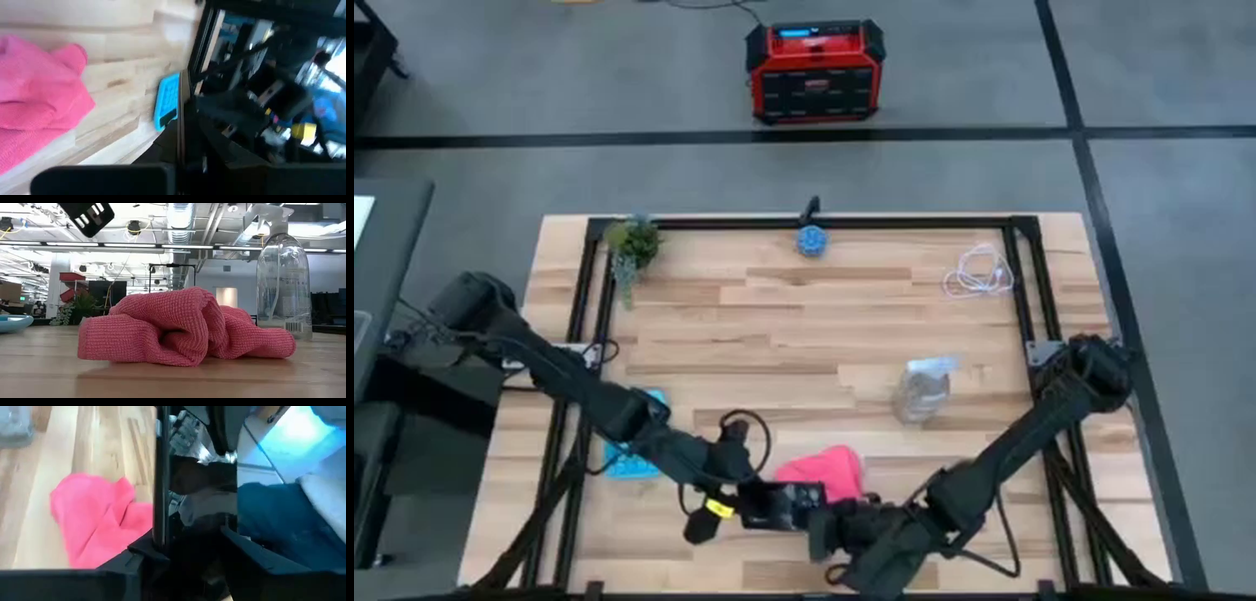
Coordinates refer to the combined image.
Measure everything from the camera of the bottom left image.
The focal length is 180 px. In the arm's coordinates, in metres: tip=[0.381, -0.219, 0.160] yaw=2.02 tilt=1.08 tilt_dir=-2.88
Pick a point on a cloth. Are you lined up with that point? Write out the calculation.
Cloth: pixel (92, 519)
Spot straight below the gripper: (190, 536)
Error right in the picture ≈ -0.088 m
Error up in the picture ≈ 0.097 m
Picture right, in the arm's axes = (cos(yaw), sin(yaw)) = (cos(2.02), sin(2.02)) = (-0.434, 0.901)
Picture up, in the arm's axes = (-sin(yaw), cos(yaw)) = (-0.901, -0.434)
Move = error right × picture right + error up × picture up = -0.088 × (-0.434, 0.901) + 0.097 × (-0.901, -0.434) = (-0.049, -0.121) m
New position = tip + move = (0.381, -0.219) + (-0.049, -0.121) = (0.332, -0.340) m
Length of the move = √((-0.049)² + (-0.121)²) = 0.131 m
Lined up (within 0.02 m)? 0.131 ≥ 0.02, so no
